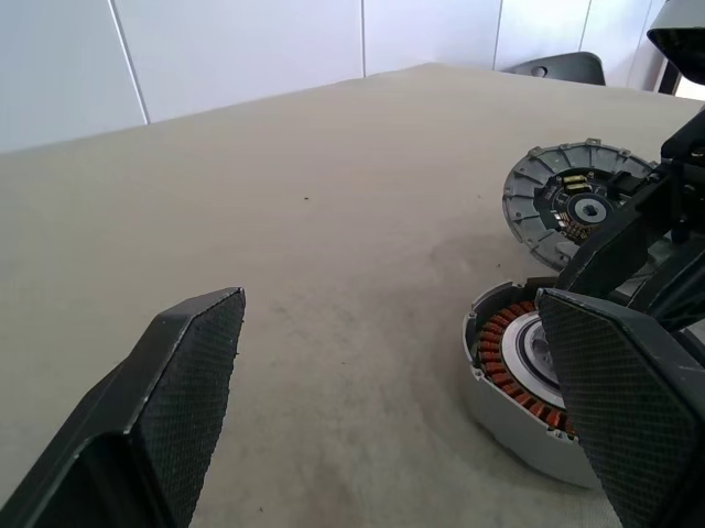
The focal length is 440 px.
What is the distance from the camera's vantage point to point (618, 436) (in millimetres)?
71

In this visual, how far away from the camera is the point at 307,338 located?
19.5 cm

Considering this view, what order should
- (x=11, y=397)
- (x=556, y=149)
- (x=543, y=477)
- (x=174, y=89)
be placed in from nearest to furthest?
1. (x=543, y=477)
2. (x=11, y=397)
3. (x=556, y=149)
4. (x=174, y=89)

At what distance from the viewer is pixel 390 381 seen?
0.567ft

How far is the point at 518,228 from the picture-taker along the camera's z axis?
19.2cm

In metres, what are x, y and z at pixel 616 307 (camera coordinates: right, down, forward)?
(0.050, 0.007, 0.081)

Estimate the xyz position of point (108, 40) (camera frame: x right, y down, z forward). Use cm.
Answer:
(-25.5, -24.1, 44.6)

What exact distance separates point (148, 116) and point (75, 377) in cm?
41.5

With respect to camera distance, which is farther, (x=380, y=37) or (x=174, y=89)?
(x=380, y=37)

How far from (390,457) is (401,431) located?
0.036 ft

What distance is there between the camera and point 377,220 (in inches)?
11.19

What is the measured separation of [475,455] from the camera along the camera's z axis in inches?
5.70

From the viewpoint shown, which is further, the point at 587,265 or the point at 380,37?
the point at 380,37

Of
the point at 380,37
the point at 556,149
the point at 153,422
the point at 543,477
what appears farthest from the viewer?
the point at 380,37

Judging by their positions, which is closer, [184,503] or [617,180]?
[184,503]

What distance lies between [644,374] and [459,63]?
0.904m

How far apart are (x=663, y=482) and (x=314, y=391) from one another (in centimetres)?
12.5

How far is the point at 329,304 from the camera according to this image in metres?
0.215

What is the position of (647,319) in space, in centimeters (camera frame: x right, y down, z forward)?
(5.2, 0.9, 7.5)

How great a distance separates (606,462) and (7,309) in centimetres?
26.3

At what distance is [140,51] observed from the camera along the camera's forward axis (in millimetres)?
469

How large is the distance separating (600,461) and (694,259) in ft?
0.305

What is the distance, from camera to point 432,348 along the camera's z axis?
0.187m
